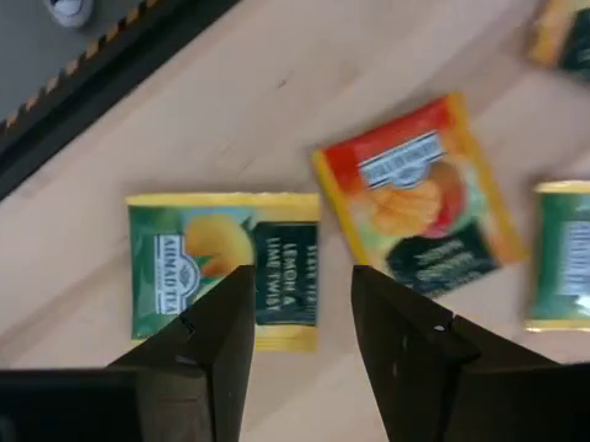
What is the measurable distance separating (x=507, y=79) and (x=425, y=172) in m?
0.051

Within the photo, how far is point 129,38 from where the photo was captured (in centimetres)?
15.2

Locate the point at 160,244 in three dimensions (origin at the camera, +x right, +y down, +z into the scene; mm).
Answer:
(-53, 9, 154)

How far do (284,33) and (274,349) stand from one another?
12.8 centimetres

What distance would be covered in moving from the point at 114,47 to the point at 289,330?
13.3 cm

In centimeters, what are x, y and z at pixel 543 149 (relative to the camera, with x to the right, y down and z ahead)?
(10.3, -3.0, 17.1)

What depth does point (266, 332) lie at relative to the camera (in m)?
0.164

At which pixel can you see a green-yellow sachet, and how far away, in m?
(207, 236), 0.156 m

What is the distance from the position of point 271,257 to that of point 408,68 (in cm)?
9.4

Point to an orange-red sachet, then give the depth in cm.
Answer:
(420,195), 16.4 cm

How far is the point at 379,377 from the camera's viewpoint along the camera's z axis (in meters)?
0.089

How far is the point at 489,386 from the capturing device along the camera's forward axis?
0.169 feet

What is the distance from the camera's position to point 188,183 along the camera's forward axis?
0.159 metres

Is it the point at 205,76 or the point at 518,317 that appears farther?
the point at 518,317

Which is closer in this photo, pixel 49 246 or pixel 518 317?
pixel 49 246

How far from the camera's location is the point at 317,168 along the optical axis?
16.1 cm

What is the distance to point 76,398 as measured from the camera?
0.034 meters

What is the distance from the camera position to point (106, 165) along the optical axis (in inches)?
6.12
